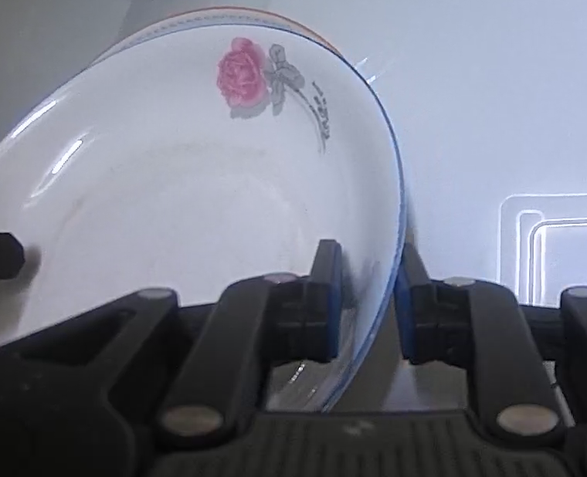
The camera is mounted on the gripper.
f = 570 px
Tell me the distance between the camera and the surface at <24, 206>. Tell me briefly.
Close to 22.3 cm.
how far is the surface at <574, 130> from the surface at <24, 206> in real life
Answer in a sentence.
My estimate is 22.7 cm.
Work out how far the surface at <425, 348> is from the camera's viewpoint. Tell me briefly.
10.6 cm.
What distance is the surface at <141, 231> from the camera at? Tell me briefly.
Roughly 21.0 cm.
